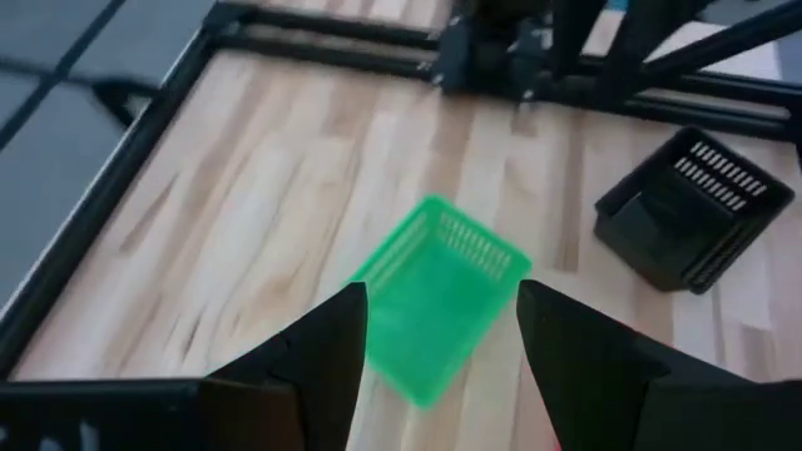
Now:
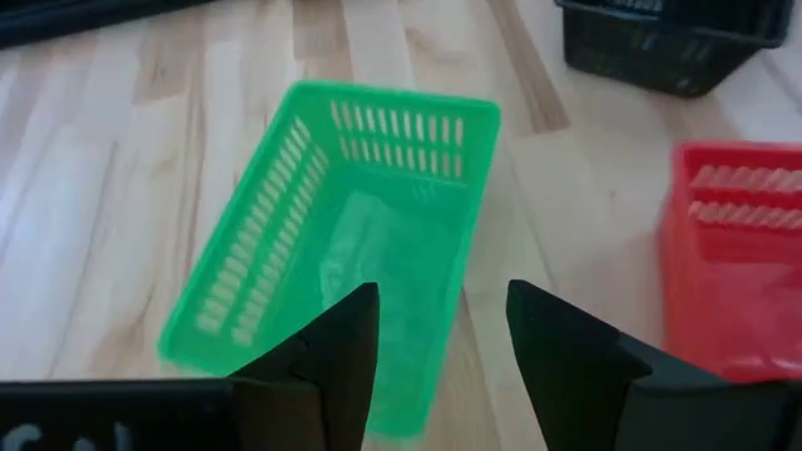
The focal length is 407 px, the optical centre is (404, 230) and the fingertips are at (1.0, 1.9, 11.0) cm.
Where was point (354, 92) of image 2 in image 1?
[458, 213]
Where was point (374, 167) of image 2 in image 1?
[451, 248]
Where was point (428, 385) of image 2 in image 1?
[444, 380]
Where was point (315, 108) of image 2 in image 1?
[433, 211]
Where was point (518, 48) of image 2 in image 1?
[570, 207]
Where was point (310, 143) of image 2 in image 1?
[422, 224]
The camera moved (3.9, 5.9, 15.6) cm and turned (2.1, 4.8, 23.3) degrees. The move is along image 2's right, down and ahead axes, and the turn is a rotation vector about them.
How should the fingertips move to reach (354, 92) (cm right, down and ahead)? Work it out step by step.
In image 1: (458, 213)
Lens distortion: small
Corrected for the turn = (458, 213) rotated by (-2.1, -4.8, -23.3) degrees = (416, 215)
Disparity in y = 215 - 92 = 123 px
Pixels from centre = 215 - 230 = -15 px
Depth = (focal length * move down - pixels from centre * move ahead) / disparity = (407 * 5.9 - (-15) * 15.6) / 123 = (2401.3 - (-234)) / 123 = 2635.3 / 123 = 21.4 cm
Right of the camera = (x - centre x) * depth / focal length = (354 - 404) * 21.4 / 407 = -2.6 cm
Down from the camera = (y - centre y) * depth / focal length = (92 - 230) * 21.4 / 407 = -7.3 cm
Offset = (right, down, depth) - fingertips = (-2.6, -7.3, 21.4) - (1.0, 1.9, 11.0) = (-3.6, -9.2, 10.4) cm
Between the fingers? no
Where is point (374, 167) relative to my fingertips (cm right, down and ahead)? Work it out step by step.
In image 1: (451, 248)
Lens distortion: small
Corrected for the turn = (451, 248) rotated by (-2.1, -4.8, -23.3) degrees = (424, 249)
Disparity in y = 249 - 167 = 82 px
Pixels from centre = 249 - 230 = 19 px
Depth = (focal length * move down - pixels from centre * move ahead) / disparity = (407 * 5.9 - 19 * 15.6) / 82 = (2401.3 - 296.4) / 82 = 2104.9 / 82 = 25.7 cm
Right of the camera = (x - centre x) * depth / focal length = (374 - 404) * 25.7 / 407 = -1.9 cm
Down from the camera = (y - centre y) * depth / focal length = (167 - 230) * 25.7 / 407 = -4.0 cm
Offset = (right, down, depth) - fingertips = (-1.9, -4.0, 25.7) - (1.0, 1.9, 11.0) = (-2.9, -5.9, 14.7) cm
Between the fingers? no
